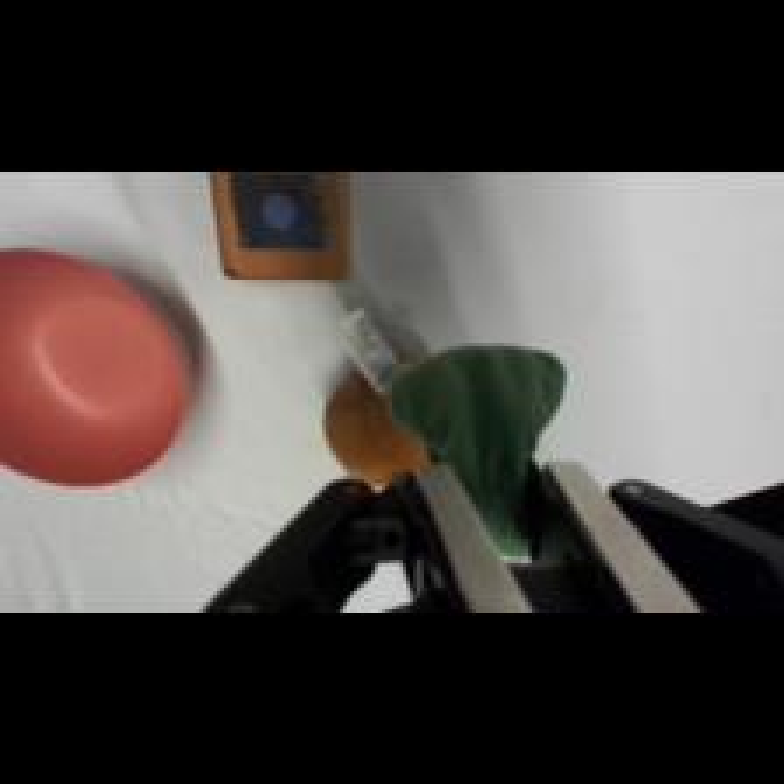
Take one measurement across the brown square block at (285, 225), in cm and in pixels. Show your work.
Physical size ≈ 8.4 cm
Edge pixels: (218, 225), (344, 225)
Apparent size = 344 - 218 = 126 px
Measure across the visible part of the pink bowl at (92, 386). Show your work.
Physical size ≈ 16.2 cm
Edge pixels: (94, 267), (94, 484)
Apparent size = 484 - 267 = 217 px
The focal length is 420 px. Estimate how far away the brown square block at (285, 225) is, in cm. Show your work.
Depth = focal length * physical size / apparent size = 420 * 8.4 / 126 = 28.0 cm
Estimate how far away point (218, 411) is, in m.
0.365
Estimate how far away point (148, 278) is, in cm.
32.6
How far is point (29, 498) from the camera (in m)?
0.385
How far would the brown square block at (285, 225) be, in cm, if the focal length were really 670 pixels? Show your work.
Depth = focal length * physical size / apparent size = 670 * 8.4 / 126 = 44.7 cm
